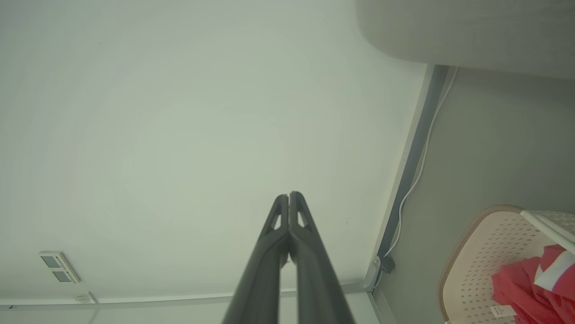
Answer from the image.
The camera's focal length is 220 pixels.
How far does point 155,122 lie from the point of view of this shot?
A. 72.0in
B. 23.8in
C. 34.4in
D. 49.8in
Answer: B.
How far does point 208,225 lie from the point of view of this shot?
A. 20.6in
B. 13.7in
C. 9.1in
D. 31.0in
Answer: D.
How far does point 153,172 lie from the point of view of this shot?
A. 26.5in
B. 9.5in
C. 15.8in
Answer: A.
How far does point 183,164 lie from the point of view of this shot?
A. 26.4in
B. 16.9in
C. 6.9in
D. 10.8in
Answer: A.
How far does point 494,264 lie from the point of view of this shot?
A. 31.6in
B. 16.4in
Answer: B.
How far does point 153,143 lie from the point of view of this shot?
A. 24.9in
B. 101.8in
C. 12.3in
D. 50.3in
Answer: A.
